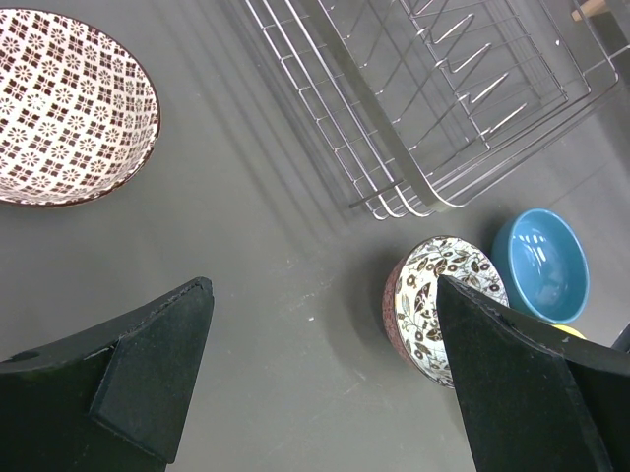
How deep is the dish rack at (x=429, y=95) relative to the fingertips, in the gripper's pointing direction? About 0.310 meters.
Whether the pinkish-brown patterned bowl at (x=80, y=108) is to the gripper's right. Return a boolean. False
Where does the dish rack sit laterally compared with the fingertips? 0.117 meters to the right.
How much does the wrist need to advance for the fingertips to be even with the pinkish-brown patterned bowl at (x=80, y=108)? About 0.148 meters.
